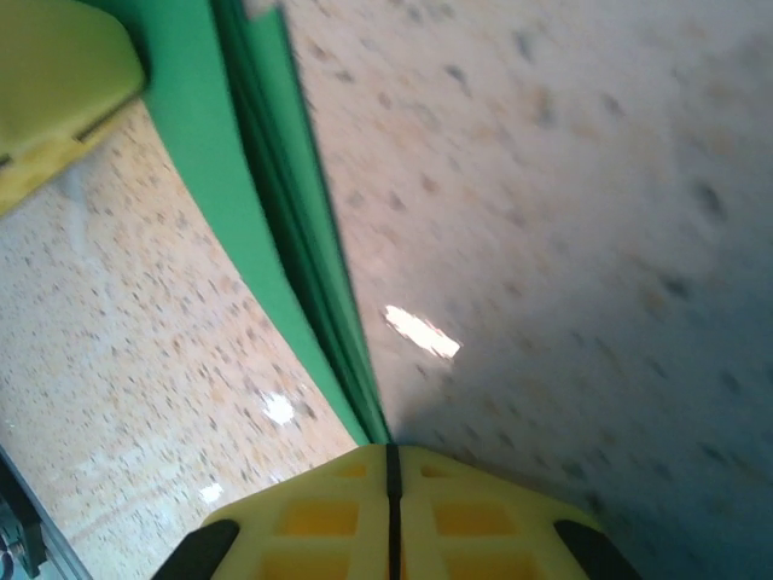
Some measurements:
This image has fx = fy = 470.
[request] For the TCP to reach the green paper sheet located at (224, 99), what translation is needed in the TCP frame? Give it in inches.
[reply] 1.4 inches to the left, then 2.6 inches up, then 1.4 inches forward.
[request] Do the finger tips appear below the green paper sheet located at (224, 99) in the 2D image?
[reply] Yes.
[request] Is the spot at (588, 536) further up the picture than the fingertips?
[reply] No.
